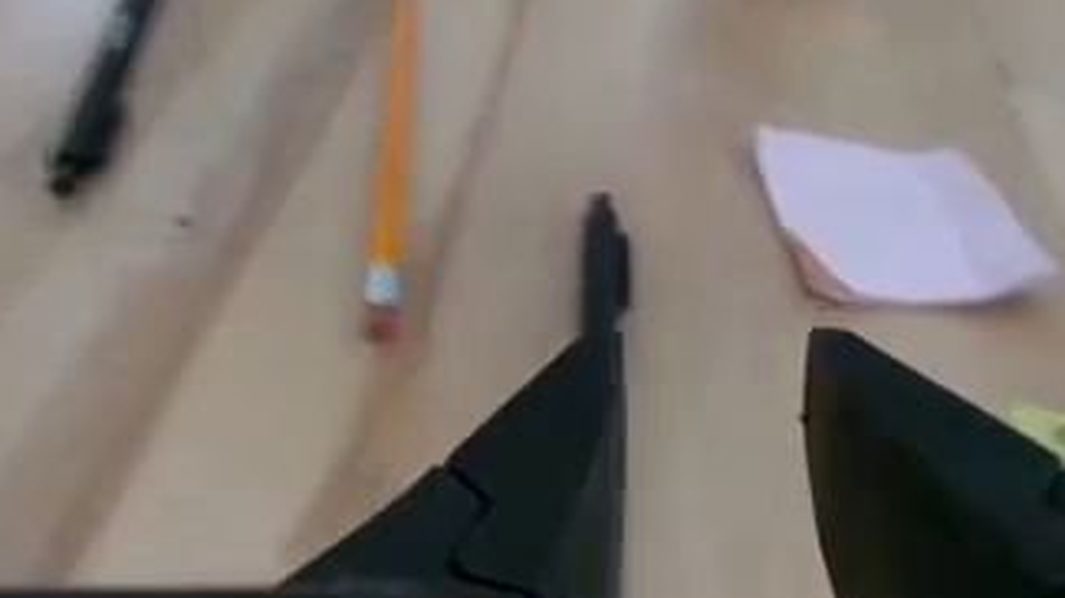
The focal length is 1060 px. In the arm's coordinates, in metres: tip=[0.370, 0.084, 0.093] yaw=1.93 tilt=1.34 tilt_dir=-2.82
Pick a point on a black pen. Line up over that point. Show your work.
Black pen: pixel (80, 159)
Going straight down, the gripper lands: below the picture
Gap right in the picture ≈ -0.134 m
Gap up in the picture ≈ 0.150 m
Picture right, in the arm's axes = (cos(yaw), sin(yaw)) = (cos(1.93), sin(1.93)) = (-0.352, 0.936)
Picture up, in the arm's axes = (-sin(yaw), cos(yaw)) = (-0.936, -0.352)
Move = gap right * picture right + gap up * picture up = -0.134 * (-0.352, 0.936) + 0.150 * (-0.936, -0.352) = (-0.093, -0.178) m
New position = tip + move = (0.370, 0.084) + (-0.093, -0.178) = (0.277, -0.094) m
Distance to move = sqrt((-0.093)^2 + (-0.178)^2) = 0.201 m
Lined up already (within 0.02 m)? 0.201 >= 0.02, so no
